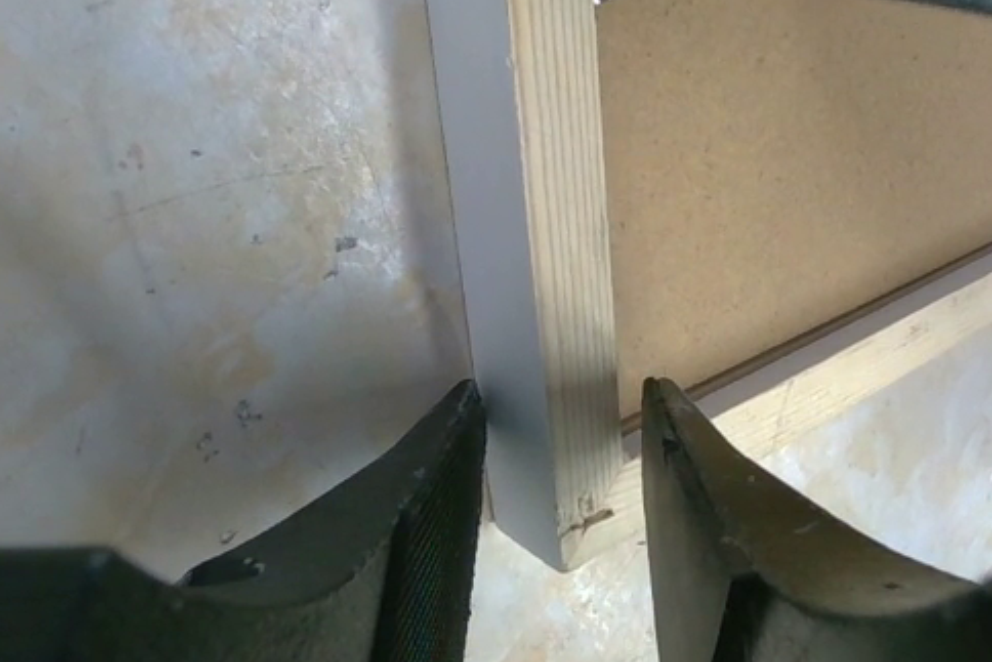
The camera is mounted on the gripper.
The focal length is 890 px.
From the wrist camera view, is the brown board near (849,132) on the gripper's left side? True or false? False
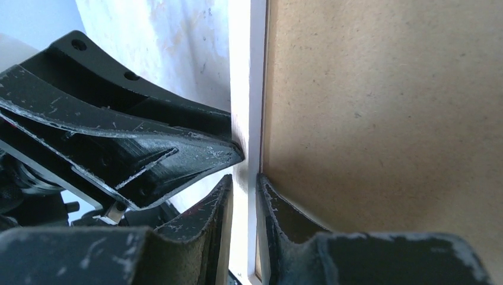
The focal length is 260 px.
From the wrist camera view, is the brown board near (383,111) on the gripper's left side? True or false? False
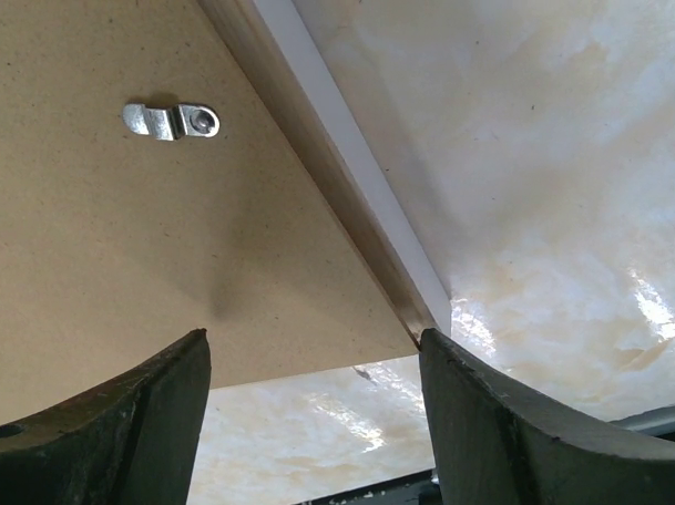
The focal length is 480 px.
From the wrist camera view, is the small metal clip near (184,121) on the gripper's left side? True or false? True
